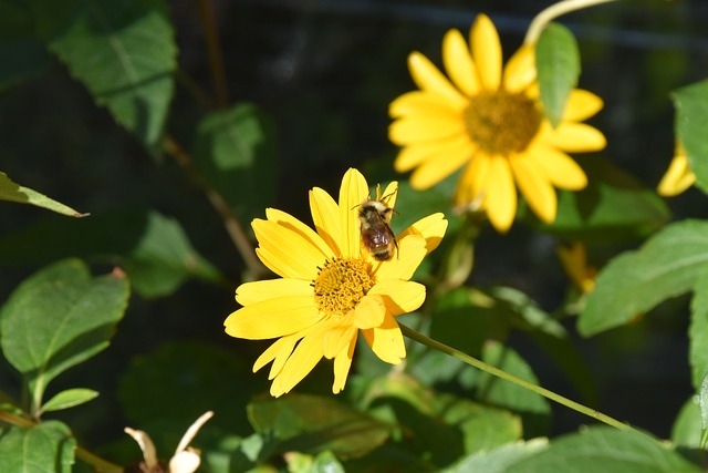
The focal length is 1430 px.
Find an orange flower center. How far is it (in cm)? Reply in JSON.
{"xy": [502, 122], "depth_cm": 43.0}
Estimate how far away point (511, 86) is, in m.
0.440
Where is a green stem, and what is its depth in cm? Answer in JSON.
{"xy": [512, 379], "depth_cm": 28.1}
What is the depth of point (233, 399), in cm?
45.7
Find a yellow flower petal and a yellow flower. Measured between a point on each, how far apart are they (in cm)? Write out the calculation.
Yellow flower petal: pixel (272, 318), depth ≈ 31.9 cm
Yellow flower: pixel (329, 287), depth ≈ 32.2 cm
Gap across the image ≈ 1.4 cm
Depth gap = 32.2 − 31.9 = 0.3 cm
Straight-line distance = √(gap across the image² + depth gap²) = √(1.4² + 0.3²) = 1.4 cm
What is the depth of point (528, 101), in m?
0.436
